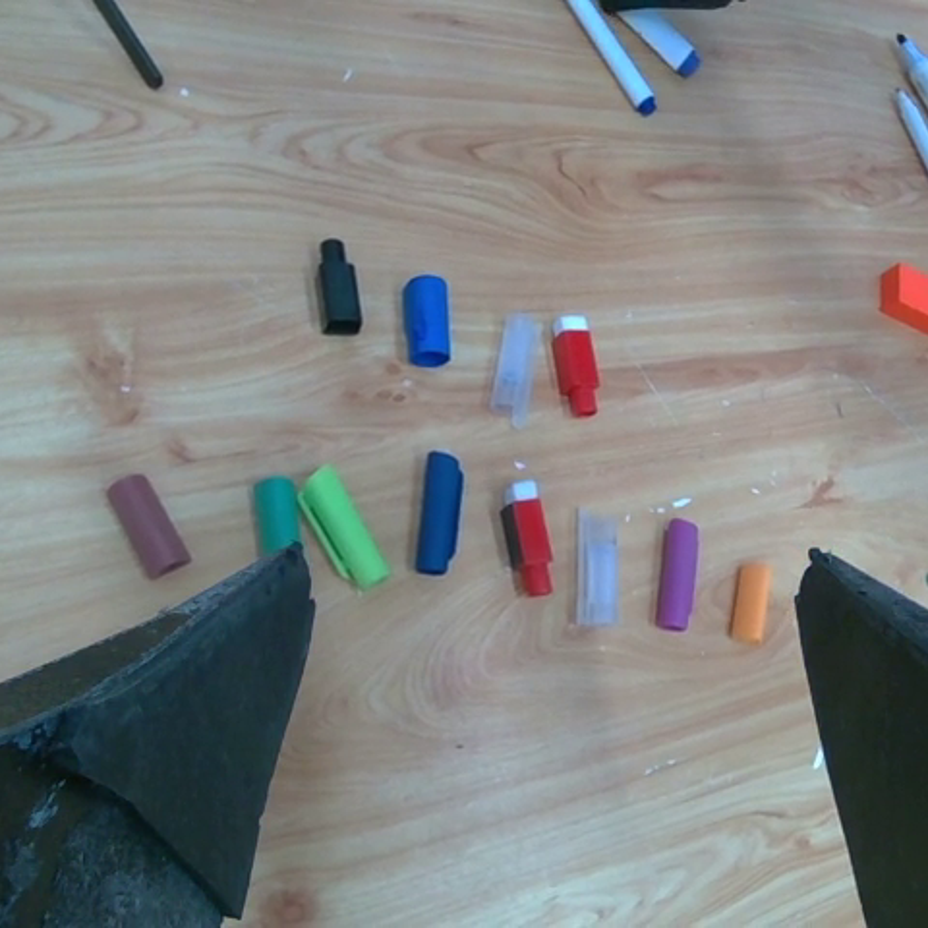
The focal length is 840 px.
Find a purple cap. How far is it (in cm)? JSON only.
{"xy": [677, 590], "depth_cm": 31.4}
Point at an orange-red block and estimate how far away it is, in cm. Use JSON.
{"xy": [921, 300], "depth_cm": 42.1}
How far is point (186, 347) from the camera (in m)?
0.28
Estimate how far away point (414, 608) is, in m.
0.28
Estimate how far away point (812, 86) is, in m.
0.46
